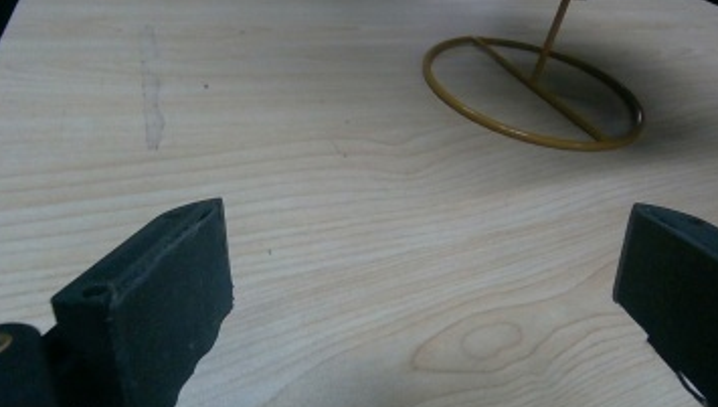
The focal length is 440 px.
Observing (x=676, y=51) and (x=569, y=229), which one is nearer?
(x=569, y=229)

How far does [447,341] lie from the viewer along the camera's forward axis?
0.504ft

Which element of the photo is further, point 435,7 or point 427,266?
point 435,7

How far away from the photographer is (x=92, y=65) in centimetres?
26.9

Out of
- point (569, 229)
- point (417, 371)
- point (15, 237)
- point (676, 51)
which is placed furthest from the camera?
point (676, 51)

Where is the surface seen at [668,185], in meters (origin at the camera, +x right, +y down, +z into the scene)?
(0.181, -0.011, 0.245)

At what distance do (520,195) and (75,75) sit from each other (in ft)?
0.845

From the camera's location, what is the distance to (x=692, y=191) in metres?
0.243

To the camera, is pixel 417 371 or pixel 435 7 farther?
pixel 435 7

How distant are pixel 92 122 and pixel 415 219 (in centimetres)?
17.0

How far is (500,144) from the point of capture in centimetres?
25.6

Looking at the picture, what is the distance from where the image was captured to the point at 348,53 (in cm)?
32.5

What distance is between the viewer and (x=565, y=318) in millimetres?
166

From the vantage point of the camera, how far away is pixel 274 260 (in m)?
0.173

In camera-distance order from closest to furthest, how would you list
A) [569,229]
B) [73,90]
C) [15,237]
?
1. [15,237]
2. [569,229]
3. [73,90]

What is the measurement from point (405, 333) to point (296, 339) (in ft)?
0.125

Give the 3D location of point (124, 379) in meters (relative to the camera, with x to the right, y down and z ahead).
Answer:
(-0.032, 0.024, 0.062)

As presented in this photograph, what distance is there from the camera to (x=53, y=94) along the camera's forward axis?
0.792 feet

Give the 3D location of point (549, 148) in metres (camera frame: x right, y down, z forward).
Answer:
(0.115, -0.033, 0.259)

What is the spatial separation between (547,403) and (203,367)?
111mm

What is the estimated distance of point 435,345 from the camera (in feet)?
0.498

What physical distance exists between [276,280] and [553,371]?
0.104 m

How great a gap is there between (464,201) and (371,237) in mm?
55
